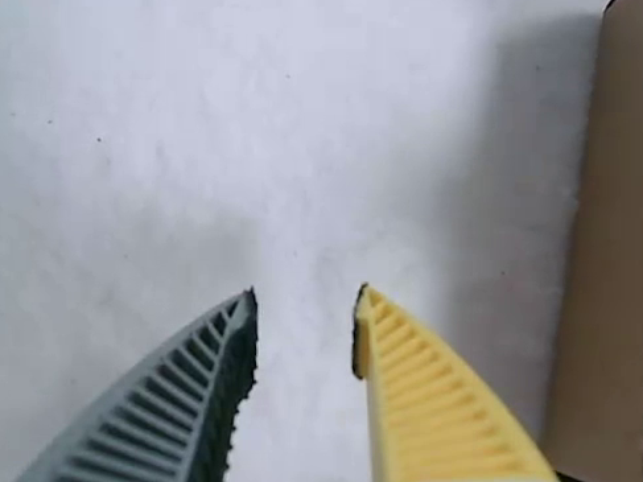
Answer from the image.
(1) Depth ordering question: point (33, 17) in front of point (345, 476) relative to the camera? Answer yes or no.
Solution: no
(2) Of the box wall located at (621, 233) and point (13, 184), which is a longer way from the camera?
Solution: point (13, 184)
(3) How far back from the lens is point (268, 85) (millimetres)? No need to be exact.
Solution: 185 millimeters
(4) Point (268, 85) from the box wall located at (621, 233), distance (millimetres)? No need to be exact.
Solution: 108 millimeters
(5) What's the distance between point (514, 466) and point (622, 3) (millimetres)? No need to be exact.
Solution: 155 millimeters
